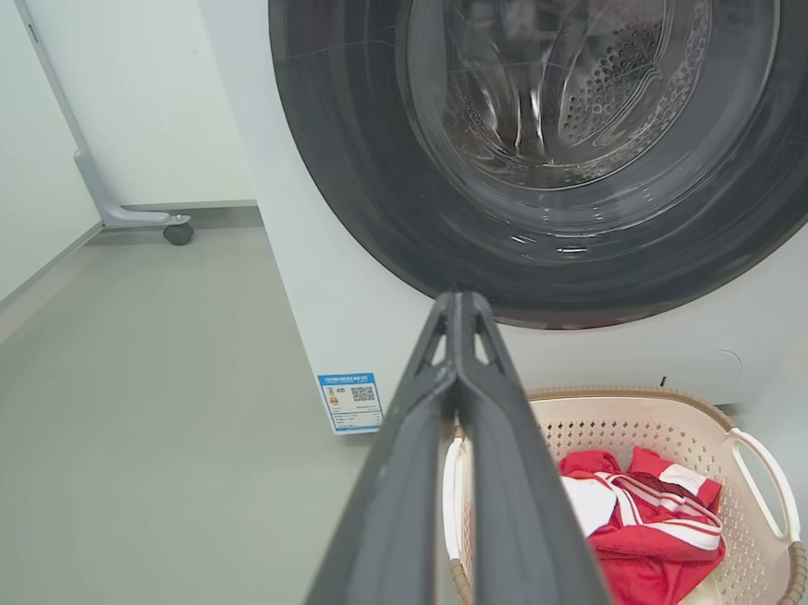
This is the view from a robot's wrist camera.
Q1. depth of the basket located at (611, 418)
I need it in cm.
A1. 52.4

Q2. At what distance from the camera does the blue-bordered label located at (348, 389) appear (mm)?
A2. 584

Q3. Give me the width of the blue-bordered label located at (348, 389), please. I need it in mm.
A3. 73

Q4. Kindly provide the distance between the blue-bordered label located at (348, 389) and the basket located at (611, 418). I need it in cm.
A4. 32.6

